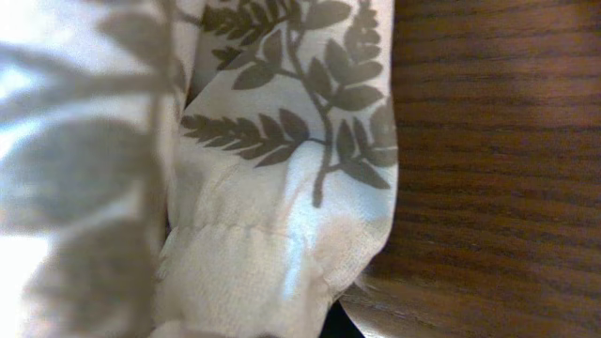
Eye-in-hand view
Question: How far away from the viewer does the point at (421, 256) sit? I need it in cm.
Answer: Somewhere near 8.1 cm.

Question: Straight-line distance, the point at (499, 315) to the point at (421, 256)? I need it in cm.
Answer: About 2.2 cm, straight-line.

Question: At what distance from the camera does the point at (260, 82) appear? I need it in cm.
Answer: It's roughly 8.6 cm from the lens.

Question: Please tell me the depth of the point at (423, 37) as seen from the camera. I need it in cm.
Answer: It's roughly 7.6 cm from the lens.

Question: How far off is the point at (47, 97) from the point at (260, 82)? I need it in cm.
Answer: Around 5.0 cm, point to point.

